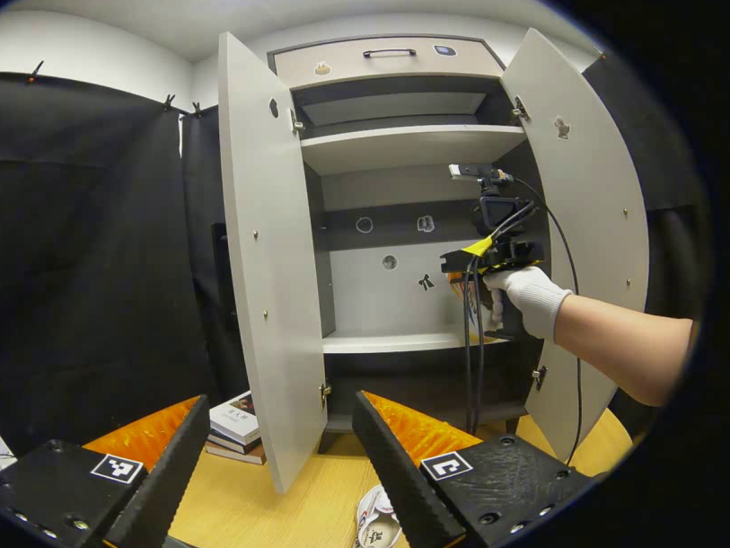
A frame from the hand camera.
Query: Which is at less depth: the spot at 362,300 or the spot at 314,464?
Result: The spot at 314,464.
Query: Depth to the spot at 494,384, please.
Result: 59.7 centimeters.
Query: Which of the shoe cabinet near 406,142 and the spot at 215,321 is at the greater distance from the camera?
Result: The spot at 215,321.
